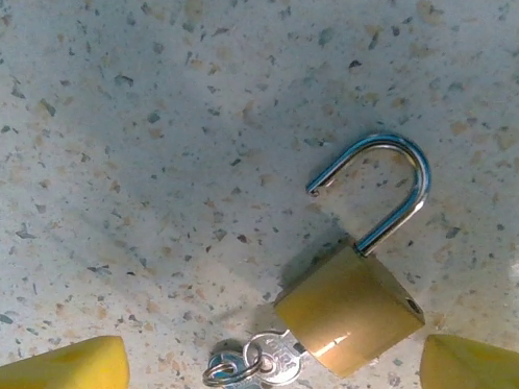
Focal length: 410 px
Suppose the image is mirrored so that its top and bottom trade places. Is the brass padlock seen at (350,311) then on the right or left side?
right

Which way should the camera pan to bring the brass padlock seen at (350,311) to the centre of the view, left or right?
right

